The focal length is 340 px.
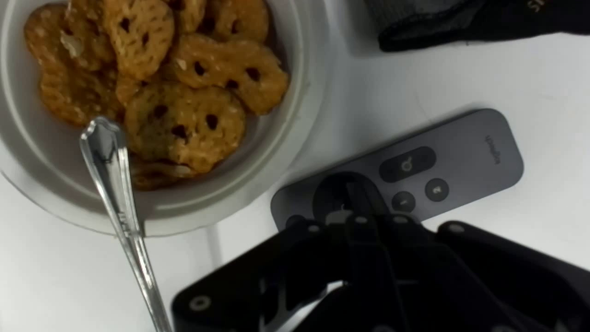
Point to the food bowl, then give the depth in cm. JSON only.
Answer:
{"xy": [295, 138], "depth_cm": 13.8}

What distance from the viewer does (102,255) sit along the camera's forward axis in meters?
0.201

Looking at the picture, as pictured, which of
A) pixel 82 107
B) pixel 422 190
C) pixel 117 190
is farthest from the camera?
pixel 422 190

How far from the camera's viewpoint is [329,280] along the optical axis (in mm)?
127

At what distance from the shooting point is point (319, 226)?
0.400 feet

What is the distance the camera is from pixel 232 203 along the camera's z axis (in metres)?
0.139

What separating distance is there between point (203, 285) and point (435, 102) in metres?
0.161

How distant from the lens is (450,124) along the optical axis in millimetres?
188

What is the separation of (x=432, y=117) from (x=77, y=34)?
189 mm

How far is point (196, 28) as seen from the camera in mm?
153

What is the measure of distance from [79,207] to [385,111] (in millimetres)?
159

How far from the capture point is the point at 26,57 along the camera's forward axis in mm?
155

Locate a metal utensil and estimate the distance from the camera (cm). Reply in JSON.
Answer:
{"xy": [122, 202], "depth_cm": 13.5}

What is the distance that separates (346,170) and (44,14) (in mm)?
165

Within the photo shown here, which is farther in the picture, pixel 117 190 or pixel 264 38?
pixel 264 38

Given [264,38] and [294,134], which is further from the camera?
[264,38]

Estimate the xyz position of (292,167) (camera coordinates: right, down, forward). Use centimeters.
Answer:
(-0.3, 0.0, 19.6)

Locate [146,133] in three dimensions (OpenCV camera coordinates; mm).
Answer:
(-74, -17, 167)

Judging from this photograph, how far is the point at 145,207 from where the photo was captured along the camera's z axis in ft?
0.489

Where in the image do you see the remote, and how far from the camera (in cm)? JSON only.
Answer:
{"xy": [468, 158], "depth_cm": 18.8}
